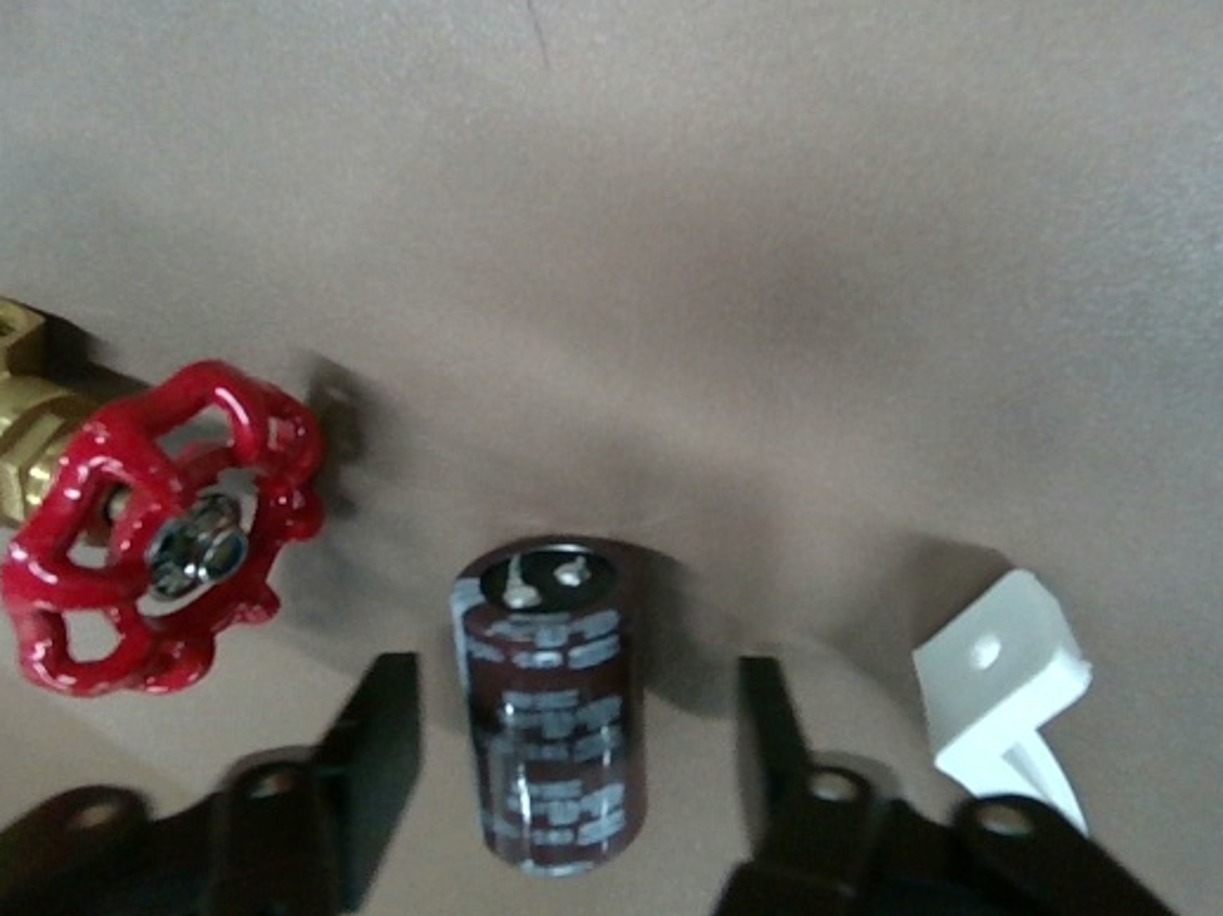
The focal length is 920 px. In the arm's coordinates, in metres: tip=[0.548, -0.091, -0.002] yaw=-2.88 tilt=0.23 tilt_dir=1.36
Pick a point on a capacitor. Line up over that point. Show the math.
Capacitor: pixel (549, 730)
Going straight down, the gripper lands at: (574, 733)
Gap right in the picture ~ 0.001 m
Gap up in the picture ~ 0.018 m
Picture right, in the arm's axes = (cos(yaw), sin(yaw)) = (cos(-2.88), sin(-2.88)) = (-0.966, -0.259)
Picture up, in the arm's axes = (-sin(yaw), cos(yaw)) = (0.259, -0.966)
Move = gap right * picture right + gap up * picture up = 0.001 * (-0.966, -0.259) + 0.018 * (0.259, -0.966) = (0.004, -0.018) m
Goal = tip + move = (0.548, -0.091) + (0.004, -0.018) = (0.552, -0.109) m
Length of the move = sqrt(0.004**2 + (-0.018)**2) = 0.018 m
Already lined up (within 0.02 m)? 0.018 < 0.02, so yes
